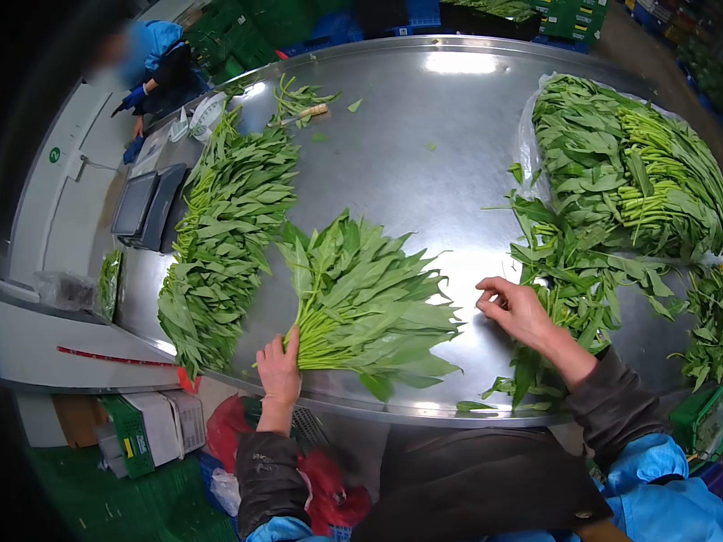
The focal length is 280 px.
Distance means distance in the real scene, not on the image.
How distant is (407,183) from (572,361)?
48.0 cm

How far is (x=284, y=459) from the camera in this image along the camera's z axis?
34.2 centimetres

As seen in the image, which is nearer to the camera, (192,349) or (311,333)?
(311,333)

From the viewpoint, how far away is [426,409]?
1.578 ft

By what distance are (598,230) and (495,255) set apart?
0.707 feet

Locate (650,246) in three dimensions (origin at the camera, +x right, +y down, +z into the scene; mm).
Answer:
(605, -57, 347)

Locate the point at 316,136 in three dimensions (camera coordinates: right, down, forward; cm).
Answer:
(-13.7, -36.9, 70.2)

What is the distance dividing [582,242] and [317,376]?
58.3cm

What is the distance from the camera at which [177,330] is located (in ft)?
1.886

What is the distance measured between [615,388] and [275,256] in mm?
679

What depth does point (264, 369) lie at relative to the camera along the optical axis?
0.471 metres

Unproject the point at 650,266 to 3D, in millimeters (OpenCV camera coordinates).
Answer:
(645, -13, 372)

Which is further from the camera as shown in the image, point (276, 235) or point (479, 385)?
point (276, 235)

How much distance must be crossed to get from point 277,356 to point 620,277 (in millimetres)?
721

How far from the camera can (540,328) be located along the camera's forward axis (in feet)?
1.009

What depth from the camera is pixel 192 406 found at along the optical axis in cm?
140.3

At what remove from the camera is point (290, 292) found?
597mm

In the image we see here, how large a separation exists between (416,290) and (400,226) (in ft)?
0.475

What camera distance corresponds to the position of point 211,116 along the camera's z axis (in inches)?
34.29

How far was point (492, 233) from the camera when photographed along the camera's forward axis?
515 millimetres

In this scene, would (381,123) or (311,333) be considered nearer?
(311,333)
